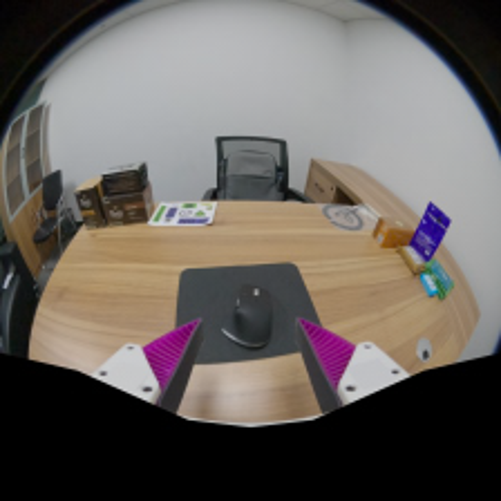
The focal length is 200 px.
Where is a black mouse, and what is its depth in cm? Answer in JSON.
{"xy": [249, 325], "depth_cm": 28.7}
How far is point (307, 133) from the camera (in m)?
1.476
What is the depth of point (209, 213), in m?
0.577
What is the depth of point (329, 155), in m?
1.621
